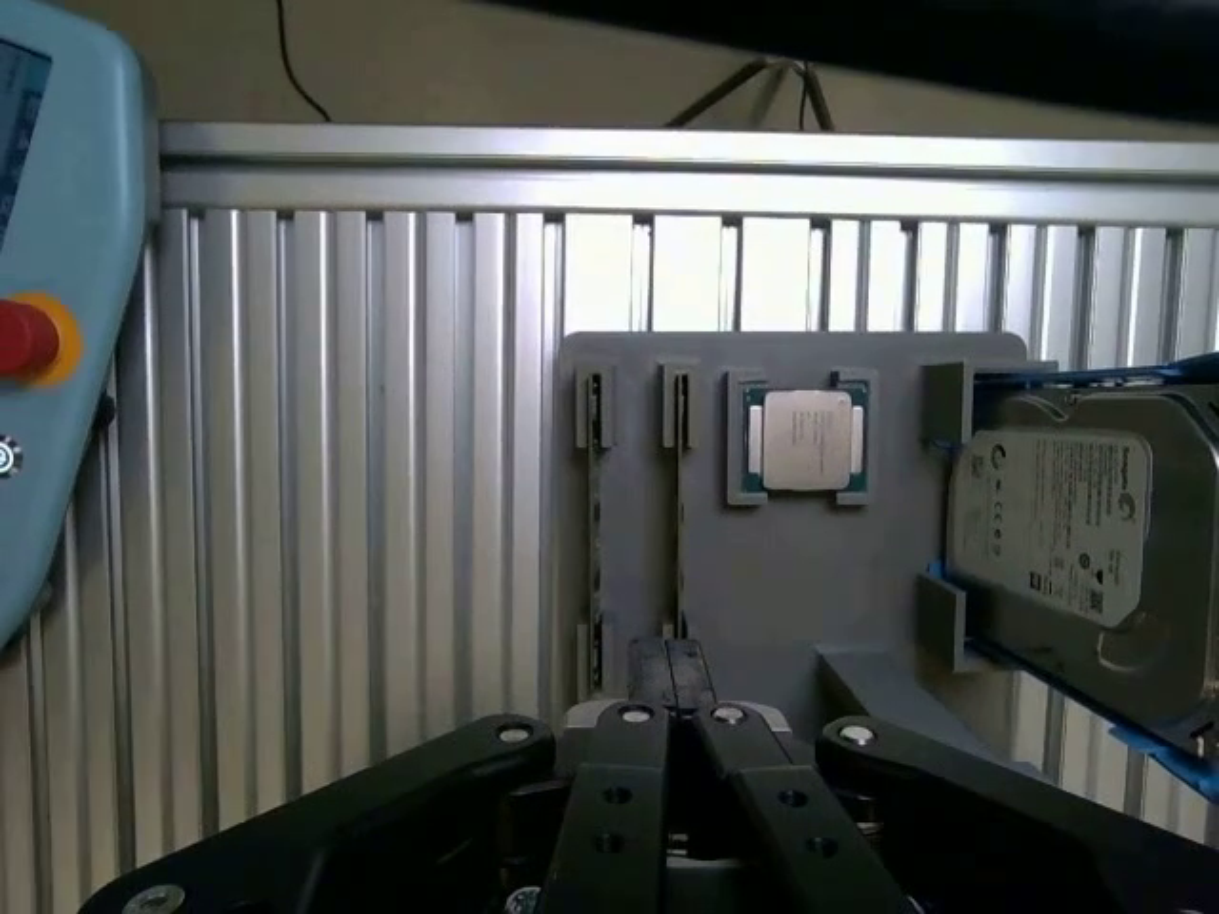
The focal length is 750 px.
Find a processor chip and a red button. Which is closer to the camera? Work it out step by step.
Processor chip: at (806, 423), depth: about 31.8 cm
Red button: at (40, 343), depth: about 27.7 cm
Depths: 27.7 < 31.8
Closer: red button
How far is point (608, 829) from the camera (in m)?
0.081
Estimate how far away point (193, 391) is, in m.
0.338
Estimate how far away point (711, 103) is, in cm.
91.2
